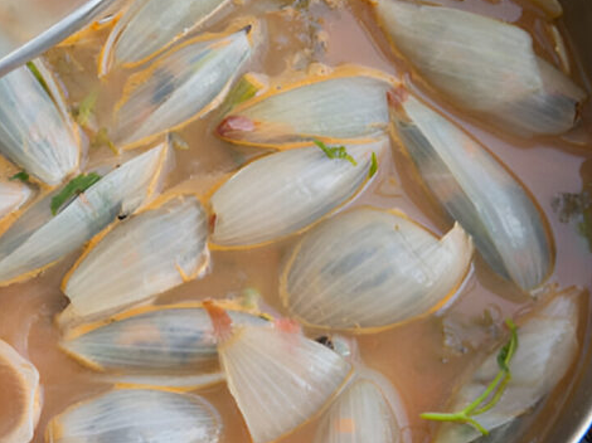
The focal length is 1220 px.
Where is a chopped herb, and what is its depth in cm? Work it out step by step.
Pixel: (489, 389)
Edge pixels: (459, 422), (518, 334)
Size in the image = sqrt((518 - 459)**2 + (422 - 334)**2) = 106 px
True size ~ 2.9 cm
Distance from the camera = focal length * true size / size in the image = 1220 * 2.9 / 106 = 33.4 cm
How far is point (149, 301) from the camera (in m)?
0.342
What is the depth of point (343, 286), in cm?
33.4
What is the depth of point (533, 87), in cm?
35.1
